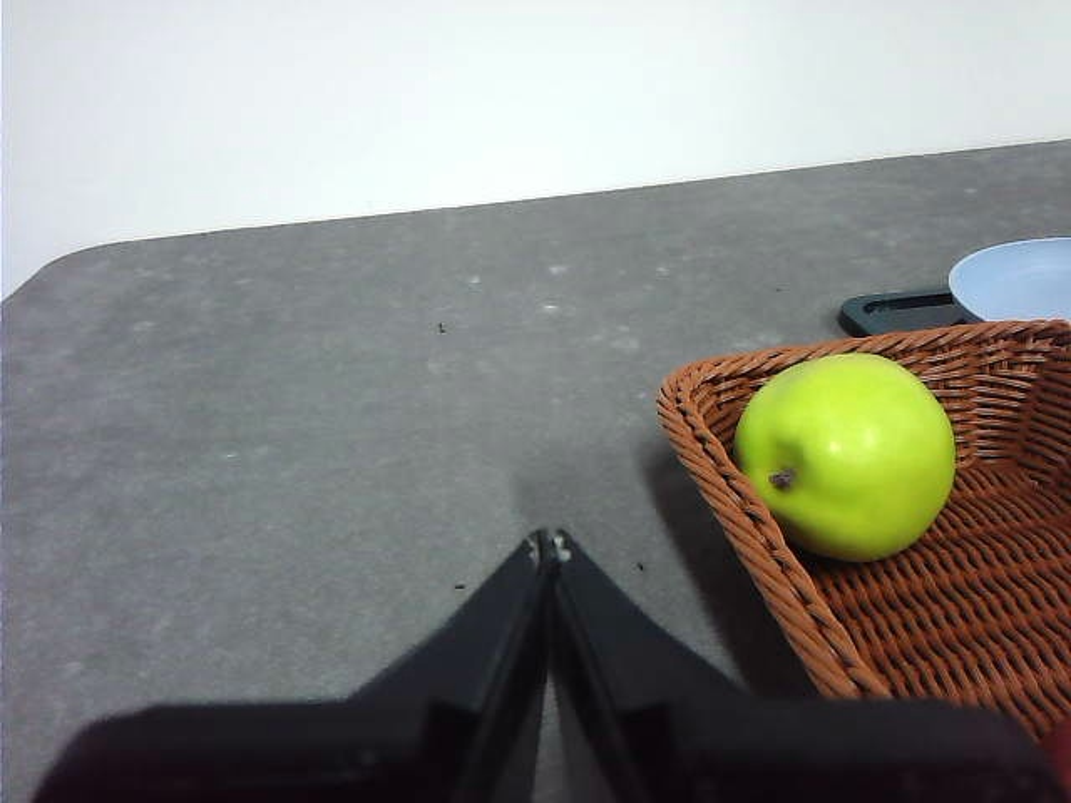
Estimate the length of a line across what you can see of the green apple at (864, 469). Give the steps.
Real size ≈ 7.2 cm
Edge pixels: (785, 370), (919, 538)
Apparent size = √((919 - 785)² + (538 - 370)²) = 215 px
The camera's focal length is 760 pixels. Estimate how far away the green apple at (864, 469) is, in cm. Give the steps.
Distance from the camera = focal length · real size / apparent size = 760 · 7.2 / 215 = 25.5 cm
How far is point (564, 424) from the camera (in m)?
0.404
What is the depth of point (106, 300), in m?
0.597
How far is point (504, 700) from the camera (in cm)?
8.5
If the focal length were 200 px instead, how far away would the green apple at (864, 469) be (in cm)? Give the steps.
Distance from the camera = focal length · real size / apparent size = 200 · 7.2 / 215 = 6.7 cm
